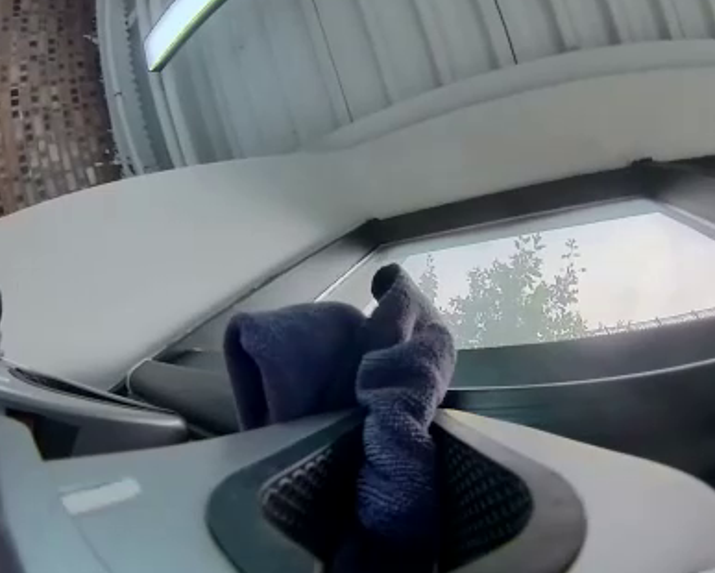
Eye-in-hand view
<question>Estimate the camera's range to the dark blue cloth at pixel column 398, row 365.
[A] 6 cm
[B] 9 cm</question>
<answer>[B] 9 cm</answer>
<question>Which is at less depth: the spot at column 235, row 466 or the spot at column 230, row 196?
[A] the spot at column 235, row 466
[B] the spot at column 230, row 196</question>
<answer>[A] the spot at column 235, row 466</answer>
<question>Which sits in front relative to the camera, the spot at column 316, row 124 or the spot at column 568, row 444?
[A] the spot at column 568, row 444
[B] the spot at column 316, row 124</question>
<answer>[A] the spot at column 568, row 444</answer>
<question>Please tell me the depth of the spot at column 274, row 58 as seen from the camera.
[A] 118 cm
[B] 166 cm</question>
<answer>[A] 118 cm</answer>
<question>Find the depth of the spot at column 387, row 257.
[A] 100 cm
[B] 45 cm</question>
<answer>[A] 100 cm</answer>
<question>Between the spot at column 235, row 466 and the spot at column 568, row 444, how far is it?
[A] 4 cm
[B] 9 cm</question>
<answer>[B] 9 cm</answer>
